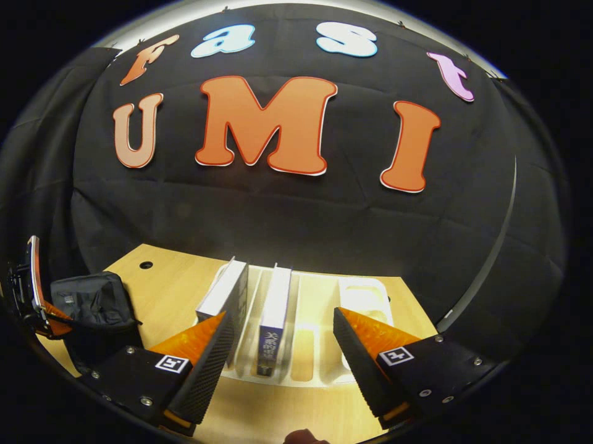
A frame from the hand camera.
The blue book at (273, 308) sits 9 inches from the camera.
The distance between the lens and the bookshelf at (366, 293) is 14 inches.
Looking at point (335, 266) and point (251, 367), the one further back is point (335, 266).
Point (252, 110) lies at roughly 16 inches from the camera.
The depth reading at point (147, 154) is 19 inches.
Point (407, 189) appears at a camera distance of 20 inches.
